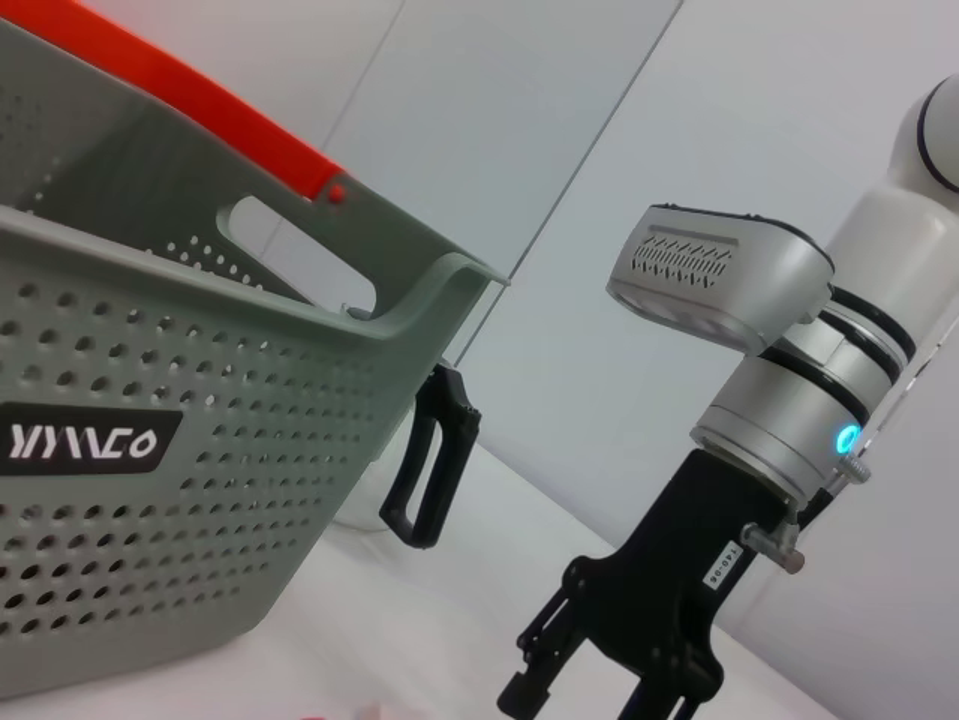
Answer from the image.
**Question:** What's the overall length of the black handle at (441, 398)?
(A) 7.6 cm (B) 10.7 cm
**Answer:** (B) 10.7 cm

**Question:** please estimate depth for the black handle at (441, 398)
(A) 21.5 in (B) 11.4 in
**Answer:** (A) 21.5 in

